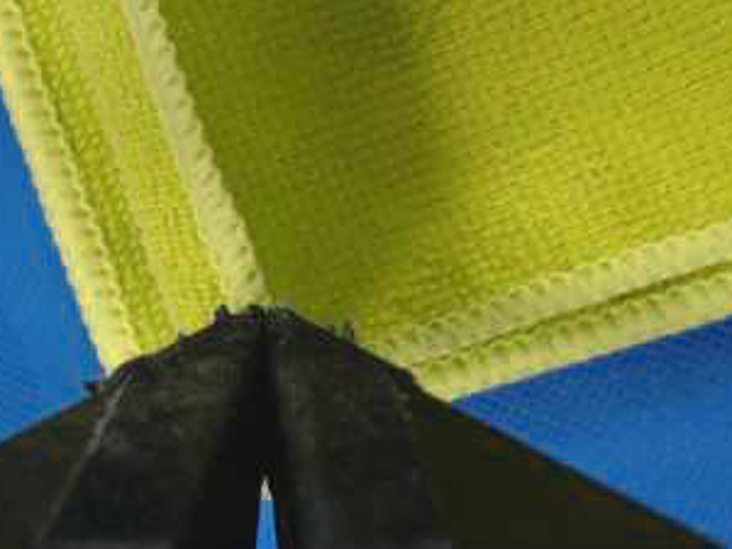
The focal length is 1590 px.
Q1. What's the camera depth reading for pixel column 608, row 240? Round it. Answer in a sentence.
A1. That's 19 cm.

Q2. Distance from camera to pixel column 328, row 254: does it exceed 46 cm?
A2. No.

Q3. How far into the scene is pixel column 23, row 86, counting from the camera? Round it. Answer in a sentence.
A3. That's 18 cm.

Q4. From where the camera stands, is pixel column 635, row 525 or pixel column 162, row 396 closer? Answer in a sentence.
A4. Pixel column 635, row 525 is closer.

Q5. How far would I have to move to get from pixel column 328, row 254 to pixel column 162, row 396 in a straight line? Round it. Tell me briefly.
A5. About 7 cm apart.

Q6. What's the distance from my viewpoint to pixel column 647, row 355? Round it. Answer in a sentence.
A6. Its depth is about 20 cm.

